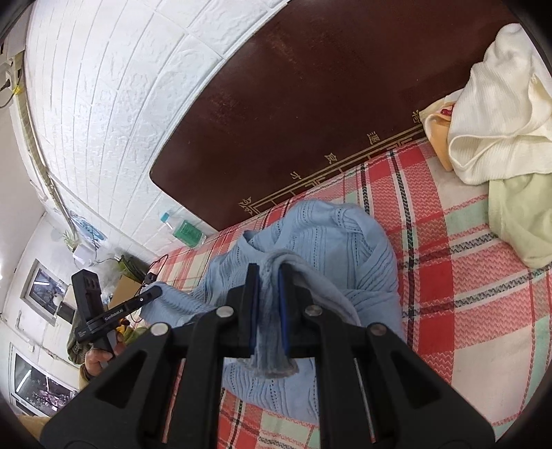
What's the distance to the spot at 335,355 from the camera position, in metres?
~0.055 m
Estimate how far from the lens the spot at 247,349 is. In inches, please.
~2.5 in
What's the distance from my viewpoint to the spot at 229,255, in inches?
~14.7 in
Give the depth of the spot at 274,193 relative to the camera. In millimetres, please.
~402 mm
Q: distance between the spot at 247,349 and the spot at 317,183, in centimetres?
~31.9 cm
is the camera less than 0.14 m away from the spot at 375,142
no
